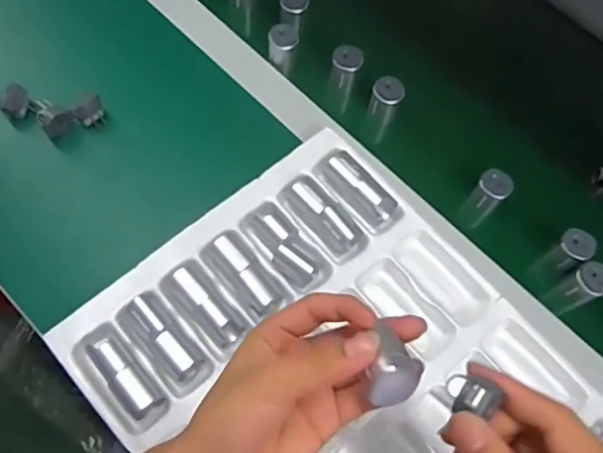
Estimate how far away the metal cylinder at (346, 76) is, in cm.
58.3
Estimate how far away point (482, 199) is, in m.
0.521
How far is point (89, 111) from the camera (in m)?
0.528
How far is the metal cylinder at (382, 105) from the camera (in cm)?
57.5
